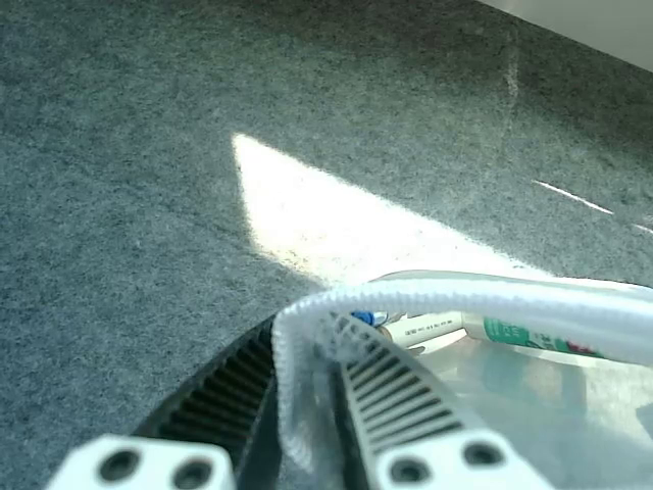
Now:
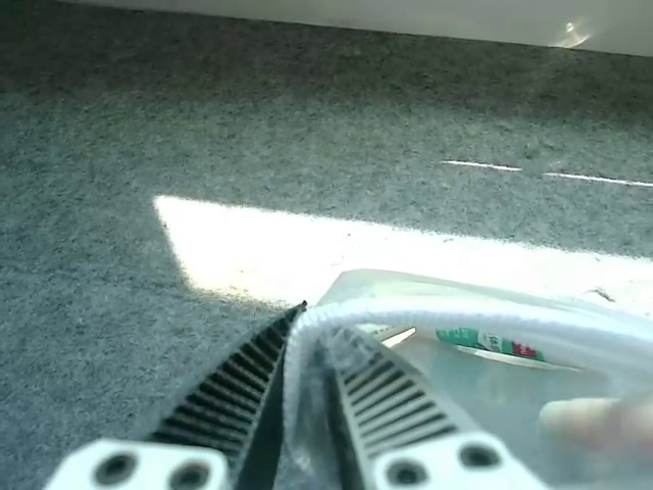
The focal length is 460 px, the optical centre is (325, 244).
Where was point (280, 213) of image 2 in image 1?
[356, 189]
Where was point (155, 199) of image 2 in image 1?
[234, 136]
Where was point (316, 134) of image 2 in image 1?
[413, 112]
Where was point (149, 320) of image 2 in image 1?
[205, 262]
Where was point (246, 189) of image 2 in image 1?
[328, 152]
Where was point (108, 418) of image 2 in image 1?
[148, 349]
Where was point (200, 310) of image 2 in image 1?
[256, 267]
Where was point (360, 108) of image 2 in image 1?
[465, 96]
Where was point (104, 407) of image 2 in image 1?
[146, 338]
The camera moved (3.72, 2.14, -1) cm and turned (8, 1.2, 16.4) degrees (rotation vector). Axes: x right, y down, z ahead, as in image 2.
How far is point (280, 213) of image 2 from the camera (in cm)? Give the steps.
In image 1: (356, 189)
Lens distortion: small
With the camera's turn undone = (356, 189) rotated by (-8, -1.2, -16.4) degrees = (339, 248)
Disparity in x = 339 - 280 = 59 px
Pixels from centre = 339 - 325 = 14 px
Depth = (focal length * move right - pixels from centre * move ahead) / disparity = (460 * 3.72 - 14 * (-1)) / 59 = (1711.2 - (-14)) / 59 = 1725.2 / 59 = 29.2 cm
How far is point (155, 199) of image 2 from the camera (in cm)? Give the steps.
In image 1: (234, 136)
Lens distortion: small
With the camera's turn undone = (234, 136) rotated by (-8, -1.2, -16.4) degrees = (208, 232)
Disparity in x = 208 - 155 = 53 px
Pixels from centre = 208 - 325 = -117 px
Depth = (focal length * move right - pixels from centre * move ahead) / disparity = (460 * 3.72 - (-117) * (-1)) / 53 = (1711.2 - 117) / 53 = 1594.2 / 53 = 30.1 cm
